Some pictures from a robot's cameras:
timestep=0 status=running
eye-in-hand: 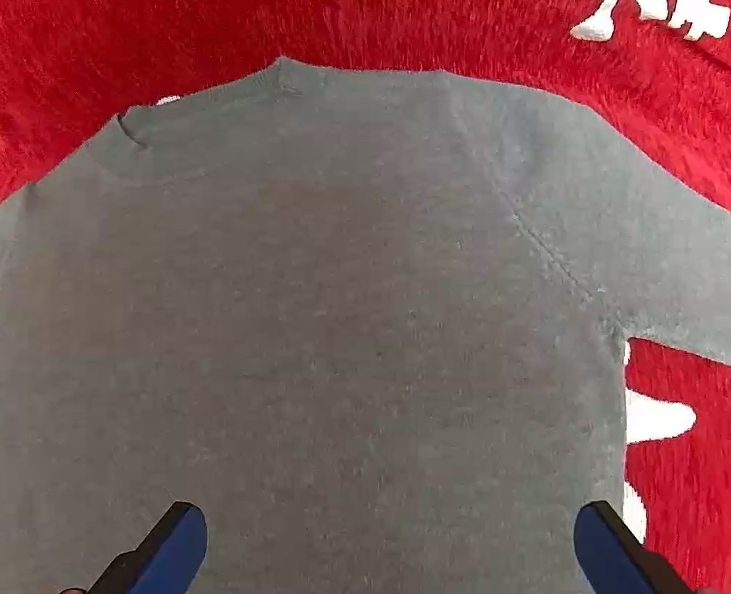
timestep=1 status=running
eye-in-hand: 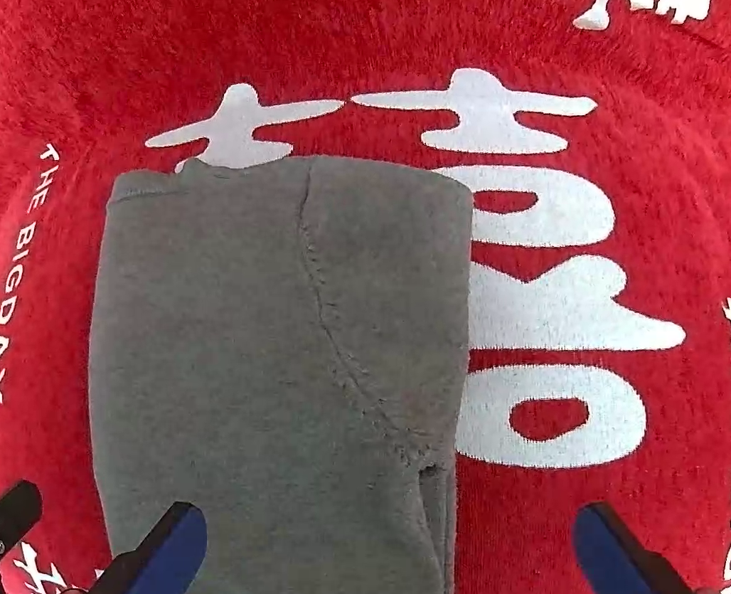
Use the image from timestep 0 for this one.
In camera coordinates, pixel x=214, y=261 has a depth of 22.4 cm.
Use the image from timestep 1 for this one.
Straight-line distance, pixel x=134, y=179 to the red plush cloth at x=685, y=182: 42.2 cm.
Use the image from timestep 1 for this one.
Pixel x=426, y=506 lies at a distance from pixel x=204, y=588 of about 13.2 cm.
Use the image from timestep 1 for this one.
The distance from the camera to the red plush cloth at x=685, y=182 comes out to 27.6 cm.
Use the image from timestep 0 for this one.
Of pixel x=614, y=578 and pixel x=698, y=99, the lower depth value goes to pixel x=614, y=578.
